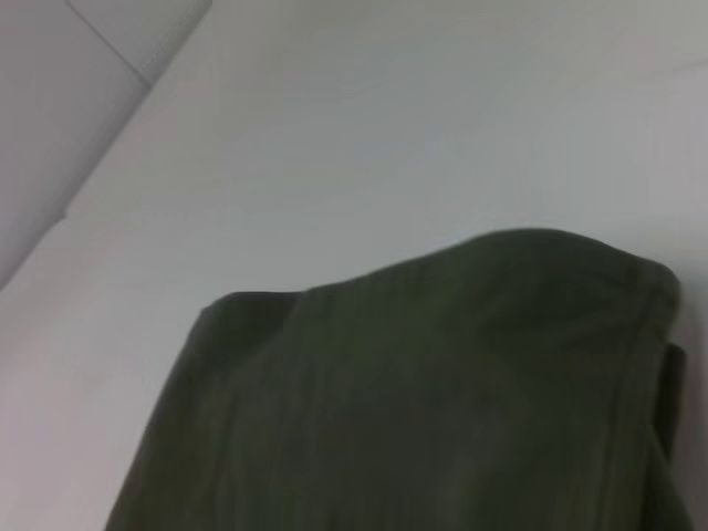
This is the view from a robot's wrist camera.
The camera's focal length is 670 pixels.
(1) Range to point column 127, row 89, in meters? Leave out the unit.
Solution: 0.895
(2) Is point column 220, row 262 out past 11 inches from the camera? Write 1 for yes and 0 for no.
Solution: 1
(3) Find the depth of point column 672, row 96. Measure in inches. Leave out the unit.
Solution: 12.4
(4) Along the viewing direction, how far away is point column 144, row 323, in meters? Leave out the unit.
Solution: 0.491
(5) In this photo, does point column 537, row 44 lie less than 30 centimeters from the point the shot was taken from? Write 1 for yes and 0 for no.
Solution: 0
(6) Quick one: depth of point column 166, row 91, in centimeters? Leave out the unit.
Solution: 85.5
